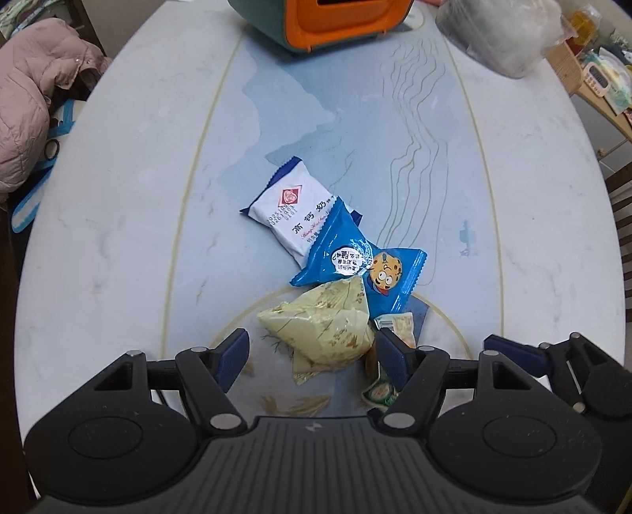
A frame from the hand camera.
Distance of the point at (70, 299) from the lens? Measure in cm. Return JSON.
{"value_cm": 19.6}
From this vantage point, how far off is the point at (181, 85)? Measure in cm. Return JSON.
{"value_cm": 25.6}
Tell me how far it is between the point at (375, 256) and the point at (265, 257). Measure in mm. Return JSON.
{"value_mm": 83}
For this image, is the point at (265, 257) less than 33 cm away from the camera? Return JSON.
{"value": true}
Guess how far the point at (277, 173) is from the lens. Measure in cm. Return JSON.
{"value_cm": 22.7}
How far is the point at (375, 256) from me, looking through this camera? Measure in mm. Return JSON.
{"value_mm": 192}
